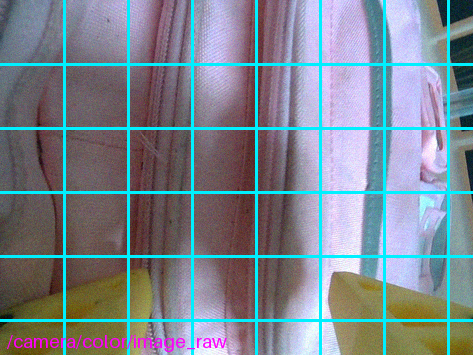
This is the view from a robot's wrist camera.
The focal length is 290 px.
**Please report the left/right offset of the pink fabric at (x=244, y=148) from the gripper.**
Right by 0.2 cm.

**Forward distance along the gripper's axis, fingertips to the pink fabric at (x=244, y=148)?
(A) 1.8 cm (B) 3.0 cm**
(B)

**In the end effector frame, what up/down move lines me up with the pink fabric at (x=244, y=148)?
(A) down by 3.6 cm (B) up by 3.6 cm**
(B)

